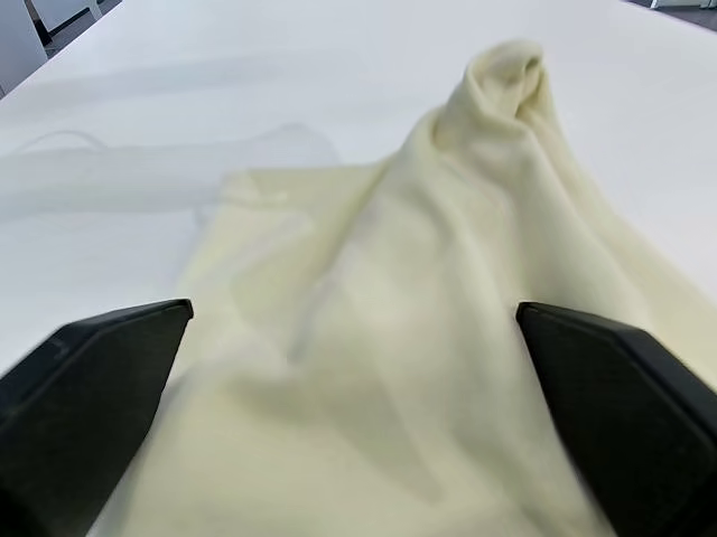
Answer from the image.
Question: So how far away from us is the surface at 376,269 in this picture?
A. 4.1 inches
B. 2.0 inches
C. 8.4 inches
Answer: A

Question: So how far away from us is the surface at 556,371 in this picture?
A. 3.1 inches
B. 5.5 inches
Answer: A

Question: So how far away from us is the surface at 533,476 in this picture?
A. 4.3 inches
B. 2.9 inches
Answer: B

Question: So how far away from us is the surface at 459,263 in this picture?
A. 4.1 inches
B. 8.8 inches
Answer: A

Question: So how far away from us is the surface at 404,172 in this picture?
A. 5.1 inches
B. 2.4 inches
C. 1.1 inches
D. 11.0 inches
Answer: A

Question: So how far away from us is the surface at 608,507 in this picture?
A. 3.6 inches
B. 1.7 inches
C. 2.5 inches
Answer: C

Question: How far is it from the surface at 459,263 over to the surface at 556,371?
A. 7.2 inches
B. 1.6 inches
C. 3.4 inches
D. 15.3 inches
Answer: B

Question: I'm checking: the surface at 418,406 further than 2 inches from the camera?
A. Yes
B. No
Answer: A

